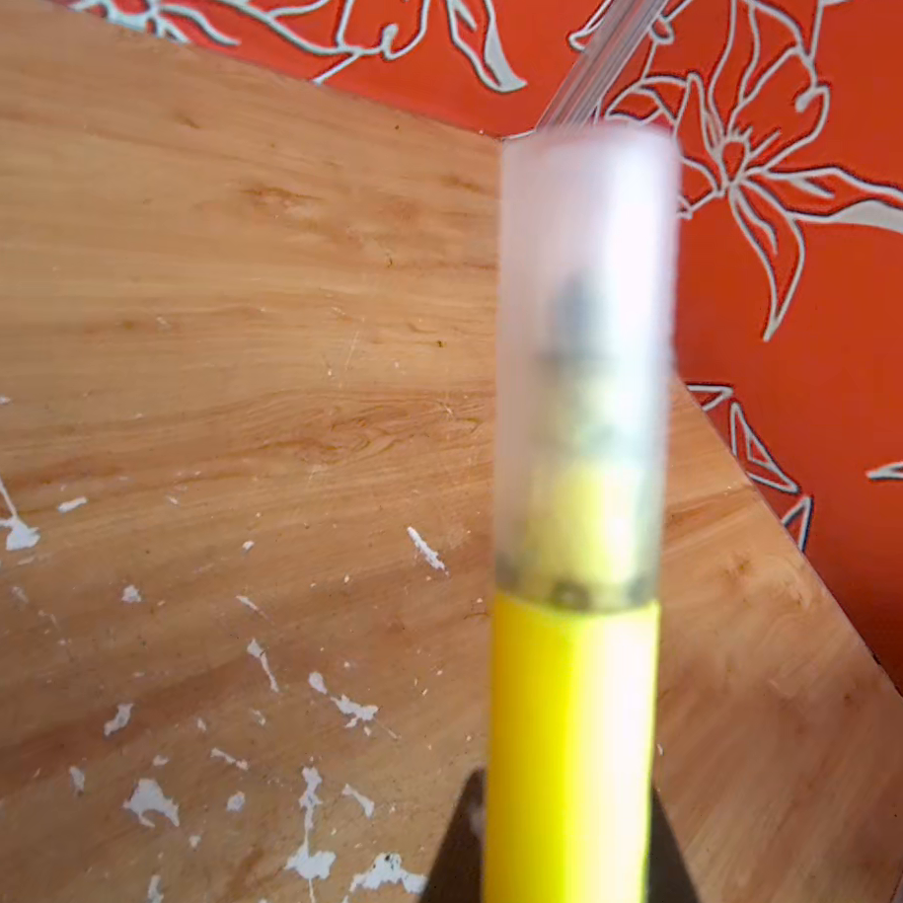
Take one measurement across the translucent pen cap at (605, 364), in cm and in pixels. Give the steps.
Real size: about 1.5 cm
Edge pixels: (497, 363), (672, 366)
Size in pixels = sqrt((672 - 497)^2 + (366 - 363)^2) = 175 px
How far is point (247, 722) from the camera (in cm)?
25.9
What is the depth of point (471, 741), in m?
0.31
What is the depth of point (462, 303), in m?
0.52
